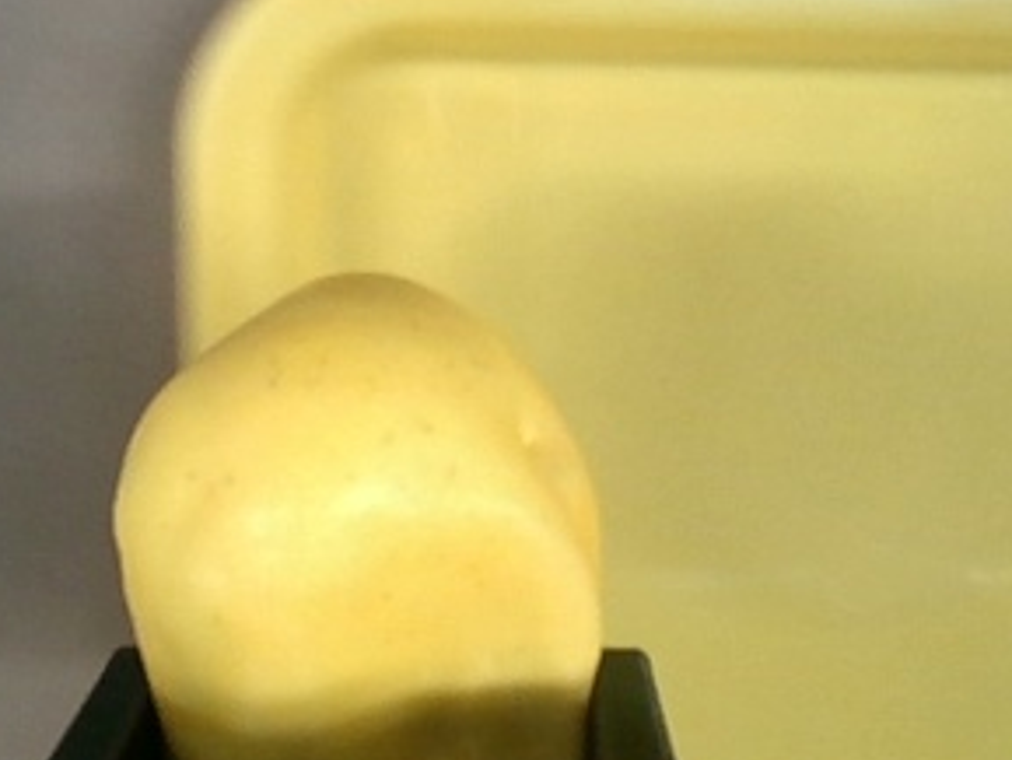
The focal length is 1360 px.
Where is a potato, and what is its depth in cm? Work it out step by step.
Location: (358, 534)
Edges: (156, 690), (590, 677)
Apparent size = √((590 - 156)² + (690 - 677)²) = 434 px
Real size ≈ 4.4 cm
Depth = focal length · real size / apparent size = 1360 · 4.4 / 434 = 13.8 cm
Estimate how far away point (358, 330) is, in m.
0.14
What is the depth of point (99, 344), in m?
0.27
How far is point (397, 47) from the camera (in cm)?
25.1
